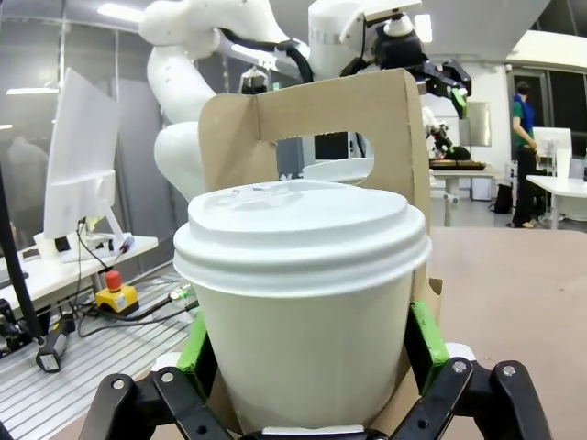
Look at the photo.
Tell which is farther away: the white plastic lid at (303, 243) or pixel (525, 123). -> Comparing the white plastic lid at (303, 243) with pixel (525, 123), the object at greater depth is pixel (525, 123).
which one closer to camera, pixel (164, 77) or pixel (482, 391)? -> Of pixel (164, 77) and pixel (482, 391), the camera is closer to pixel (482, 391).
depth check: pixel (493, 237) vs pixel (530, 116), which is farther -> Between pixel (493, 237) and pixel (530, 116), the greater distance from the camera belongs to pixel (530, 116).
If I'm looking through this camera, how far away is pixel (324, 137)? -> Looking through the camera, pixel (324, 137) is about 3.08 m away.
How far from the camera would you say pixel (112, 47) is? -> The estimated depth of pixel (112, 47) from the camera is 2.65 m.
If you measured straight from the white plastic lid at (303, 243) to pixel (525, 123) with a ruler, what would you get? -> The vector from the white plastic lid at (303, 243) to pixel (525, 123) has a length of 4.39 m.
